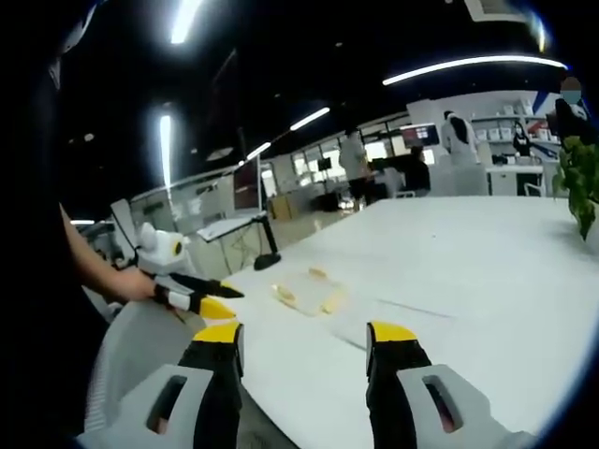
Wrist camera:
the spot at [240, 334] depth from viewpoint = 9.1 centimeters
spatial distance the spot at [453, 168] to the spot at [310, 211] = 421.2 centimeters
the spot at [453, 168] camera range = 110.5 centimeters
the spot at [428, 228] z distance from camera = 57.8 centimeters
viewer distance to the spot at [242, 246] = 110.5 centimeters
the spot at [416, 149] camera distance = 281.2 centimeters
